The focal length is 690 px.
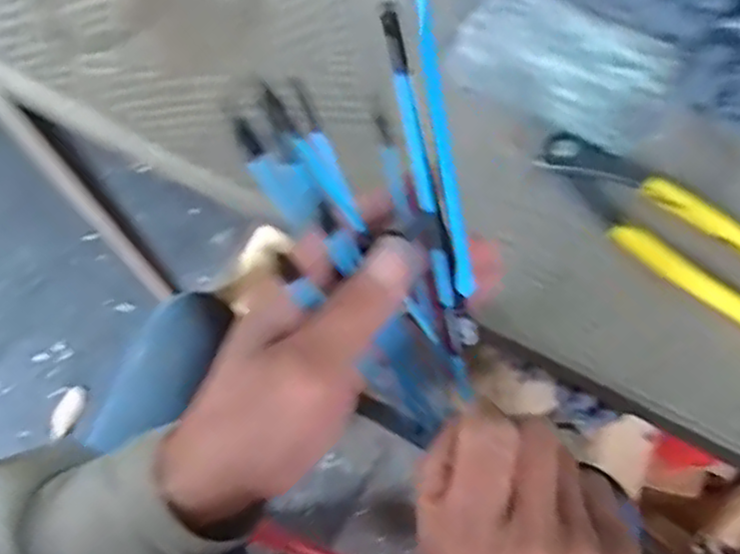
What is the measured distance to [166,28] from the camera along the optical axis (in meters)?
0.42

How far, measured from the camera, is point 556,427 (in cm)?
91.3

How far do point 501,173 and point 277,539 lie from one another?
790 millimetres

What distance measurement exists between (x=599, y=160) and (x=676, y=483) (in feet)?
2.35

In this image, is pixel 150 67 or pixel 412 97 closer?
pixel 412 97

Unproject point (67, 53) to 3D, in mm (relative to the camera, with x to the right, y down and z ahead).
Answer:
(-173, -126, 416)

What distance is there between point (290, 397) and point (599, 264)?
20.5cm

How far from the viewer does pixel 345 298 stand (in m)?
0.25

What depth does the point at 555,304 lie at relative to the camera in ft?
1.20

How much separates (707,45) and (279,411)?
0.33 meters

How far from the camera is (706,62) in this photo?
1.314ft

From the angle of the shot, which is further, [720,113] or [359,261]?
[720,113]

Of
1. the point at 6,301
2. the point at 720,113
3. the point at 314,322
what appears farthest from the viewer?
the point at 6,301

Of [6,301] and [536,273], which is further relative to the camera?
[6,301]

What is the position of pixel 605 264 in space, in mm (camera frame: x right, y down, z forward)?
(125, -6, 367)

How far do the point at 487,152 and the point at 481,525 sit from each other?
0.23 meters

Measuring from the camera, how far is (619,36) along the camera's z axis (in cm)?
42.9

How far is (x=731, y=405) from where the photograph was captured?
0.35m

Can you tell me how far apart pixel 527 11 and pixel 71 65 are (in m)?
0.27

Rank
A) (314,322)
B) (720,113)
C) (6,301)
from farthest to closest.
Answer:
(6,301)
(720,113)
(314,322)

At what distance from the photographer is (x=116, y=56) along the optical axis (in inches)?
16.41

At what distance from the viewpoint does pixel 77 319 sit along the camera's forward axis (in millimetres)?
1174

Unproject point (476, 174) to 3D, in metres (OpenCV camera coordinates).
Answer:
(0.060, -0.056, 0.390)
